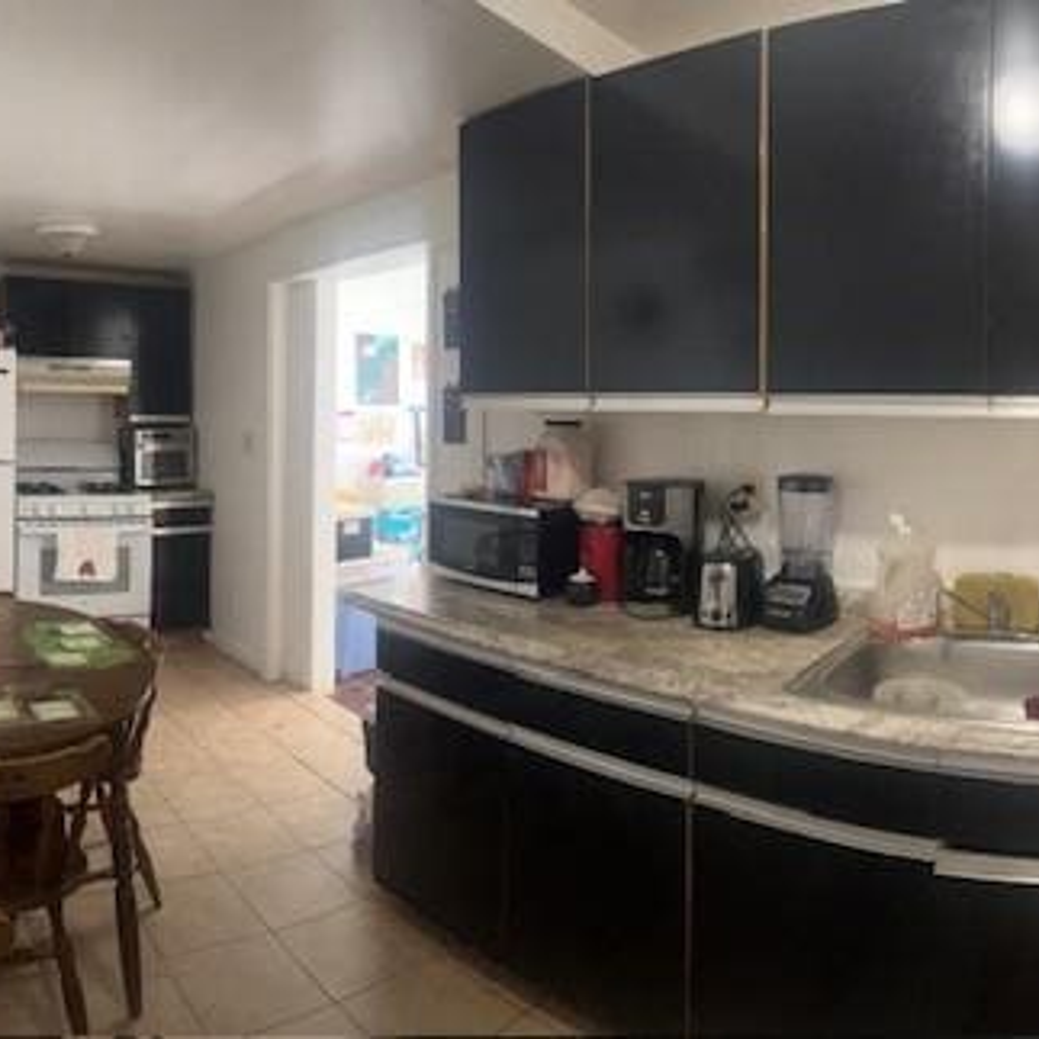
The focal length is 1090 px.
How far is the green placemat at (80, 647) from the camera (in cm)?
260.9
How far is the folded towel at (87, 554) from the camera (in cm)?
531.6
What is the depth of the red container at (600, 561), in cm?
247.9
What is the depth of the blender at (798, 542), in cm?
232.0
